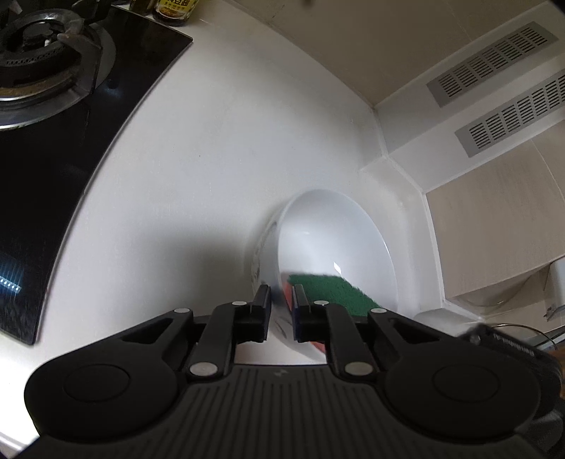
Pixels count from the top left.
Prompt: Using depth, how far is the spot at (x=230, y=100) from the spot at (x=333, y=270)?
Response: 10 inches.

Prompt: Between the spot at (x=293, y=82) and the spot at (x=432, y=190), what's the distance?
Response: 14 inches.

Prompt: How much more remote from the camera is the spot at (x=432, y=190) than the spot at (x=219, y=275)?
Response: 10 inches.

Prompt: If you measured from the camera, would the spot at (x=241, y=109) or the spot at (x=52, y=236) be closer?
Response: The spot at (x=52, y=236).

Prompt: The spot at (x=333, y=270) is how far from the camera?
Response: 10 inches.

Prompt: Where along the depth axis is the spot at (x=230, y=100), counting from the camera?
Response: 12 inches.

